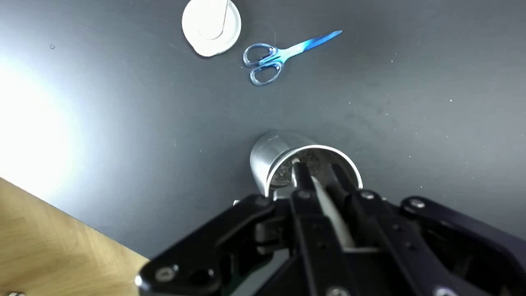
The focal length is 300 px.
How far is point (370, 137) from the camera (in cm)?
49.7
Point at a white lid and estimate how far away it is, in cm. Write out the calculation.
Location: (211, 21)
Opposite edges: (182, 28), (240, 28)
Apparent size = 240 − 182 = 58 px
Real size ≈ 8.6 cm
Distance = focal length × real size ÷ apparent size = 300 × 8.6 ÷ 58 = 44.5 cm
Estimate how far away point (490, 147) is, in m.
0.516
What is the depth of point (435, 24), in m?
0.488
